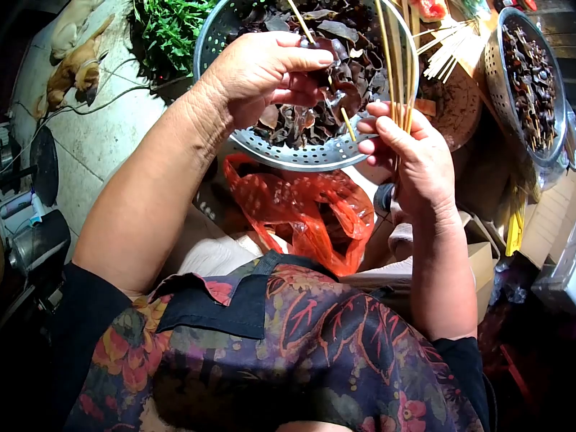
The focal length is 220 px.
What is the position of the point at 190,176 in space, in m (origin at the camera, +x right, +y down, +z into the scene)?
(-0.082, -0.032, 0.170)

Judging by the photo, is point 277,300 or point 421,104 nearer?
point 277,300

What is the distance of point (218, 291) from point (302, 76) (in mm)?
216

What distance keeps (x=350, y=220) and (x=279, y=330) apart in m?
0.355

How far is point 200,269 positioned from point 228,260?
0.243 ft

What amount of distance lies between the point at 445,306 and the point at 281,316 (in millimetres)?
192

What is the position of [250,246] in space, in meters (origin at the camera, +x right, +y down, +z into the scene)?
(-0.085, 0.069, 0.492)

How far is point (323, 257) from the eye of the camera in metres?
0.519

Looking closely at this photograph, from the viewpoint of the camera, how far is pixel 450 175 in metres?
0.166

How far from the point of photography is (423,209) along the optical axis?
0.187m

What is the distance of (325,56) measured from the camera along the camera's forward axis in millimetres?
156

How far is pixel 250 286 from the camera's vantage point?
0.636 feet

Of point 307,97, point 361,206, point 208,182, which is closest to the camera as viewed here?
point 307,97

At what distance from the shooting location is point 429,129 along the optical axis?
0.587 feet

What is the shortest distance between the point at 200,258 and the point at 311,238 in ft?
0.857

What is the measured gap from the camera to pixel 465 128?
1.379 ft

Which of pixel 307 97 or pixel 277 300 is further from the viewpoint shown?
pixel 307 97

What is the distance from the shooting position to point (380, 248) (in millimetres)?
722

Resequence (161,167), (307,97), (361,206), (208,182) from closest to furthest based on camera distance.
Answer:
(161,167), (307,97), (361,206), (208,182)

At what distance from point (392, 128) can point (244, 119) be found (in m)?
0.143

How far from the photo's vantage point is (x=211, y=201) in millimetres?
656

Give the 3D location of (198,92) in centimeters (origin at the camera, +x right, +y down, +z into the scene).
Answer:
(-6.8, -9.2, 13.8)
